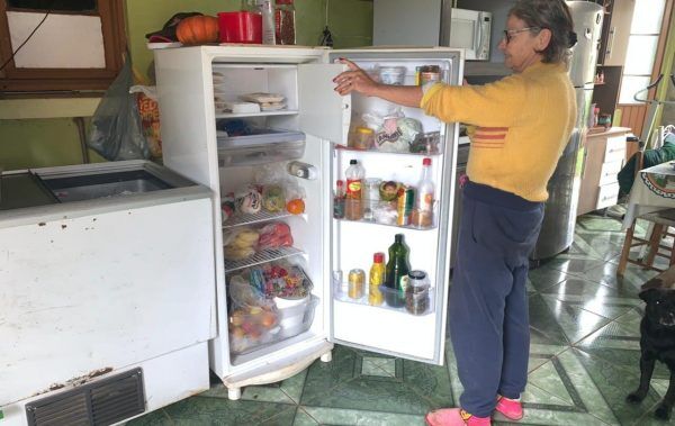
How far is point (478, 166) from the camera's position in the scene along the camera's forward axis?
1.61m

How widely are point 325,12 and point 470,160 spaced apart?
4.81ft

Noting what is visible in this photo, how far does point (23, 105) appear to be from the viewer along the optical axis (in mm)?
1950

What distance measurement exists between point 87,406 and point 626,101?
5165 mm

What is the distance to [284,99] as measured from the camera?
6.72ft

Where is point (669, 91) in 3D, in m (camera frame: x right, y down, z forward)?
(3.12, -1.14, 4.75)

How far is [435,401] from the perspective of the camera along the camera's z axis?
77.4 inches

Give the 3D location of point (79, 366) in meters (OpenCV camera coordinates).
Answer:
(-0.81, 0.49, 1.60)

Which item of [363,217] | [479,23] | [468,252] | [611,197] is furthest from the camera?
[611,197]

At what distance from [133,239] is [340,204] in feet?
2.58

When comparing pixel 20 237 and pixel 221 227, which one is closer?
pixel 20 237

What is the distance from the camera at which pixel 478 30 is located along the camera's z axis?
8.89 feet

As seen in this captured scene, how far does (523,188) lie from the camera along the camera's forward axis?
1553 mm

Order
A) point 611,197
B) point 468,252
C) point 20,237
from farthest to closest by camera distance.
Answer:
point 611,197, point 468,252, point 20,237

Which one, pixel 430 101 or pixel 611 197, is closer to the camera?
pixel 430 101

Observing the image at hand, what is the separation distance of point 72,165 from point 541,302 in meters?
2.41

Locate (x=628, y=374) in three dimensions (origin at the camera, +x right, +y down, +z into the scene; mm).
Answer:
(1235, 688, 2148)

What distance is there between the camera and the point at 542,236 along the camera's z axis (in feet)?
10.7

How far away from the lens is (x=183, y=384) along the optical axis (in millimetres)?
1873

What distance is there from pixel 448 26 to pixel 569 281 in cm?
170

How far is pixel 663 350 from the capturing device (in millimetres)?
1850

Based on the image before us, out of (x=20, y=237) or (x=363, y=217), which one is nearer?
(x=20, y=237)

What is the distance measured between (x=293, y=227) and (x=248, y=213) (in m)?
0.27
